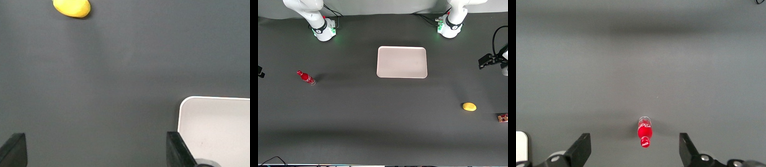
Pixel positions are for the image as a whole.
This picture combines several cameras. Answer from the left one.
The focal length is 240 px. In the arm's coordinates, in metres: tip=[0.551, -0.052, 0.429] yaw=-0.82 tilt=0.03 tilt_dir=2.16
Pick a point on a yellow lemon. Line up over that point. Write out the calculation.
Yellow lemon: at (71, 4)
Spot straight below the gripper: (112, 49)
Offset right in the picture ≈ -0.090 m
Offset up in the picture ≈ 0.106 m
Picture right, in the arm's axes = (cos(yaw), sin(yaw)) = (cos(-0.82), sin(-0.82)) = (0.682, -0.731)
Picture up, in the arm's axes = (-sin(yaw), cos(yaw)) = (0.731, 0.682)
Move = offset right × picture right + offset up × picture up = -0.090 × (0.682, -0.731) + 0.106 × (0.731, 0.682) = (0.016, 0.138) m
New position = tip + move = (0.551, -0.052) + (0.016, 0.138) = (0.567, 0.086) m
Distance to move = √(0.016² + 0.138²) = 0.139 m
Lined up before the move (within 0.02 m)? 0.139 ≥ 0.02, so no
